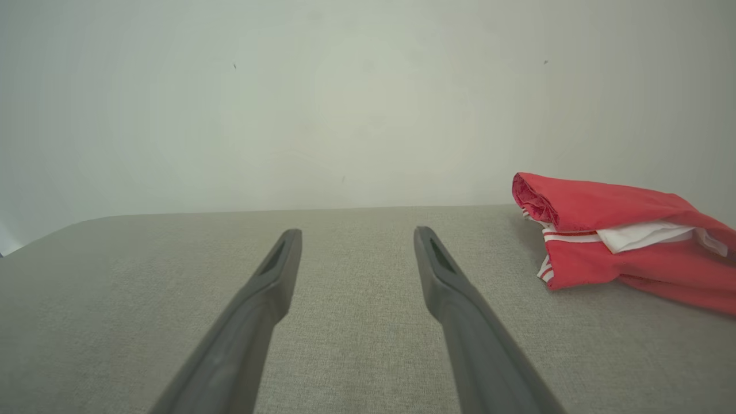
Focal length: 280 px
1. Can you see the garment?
Yes
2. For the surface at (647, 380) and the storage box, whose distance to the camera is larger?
I don't see any storage box in this image.
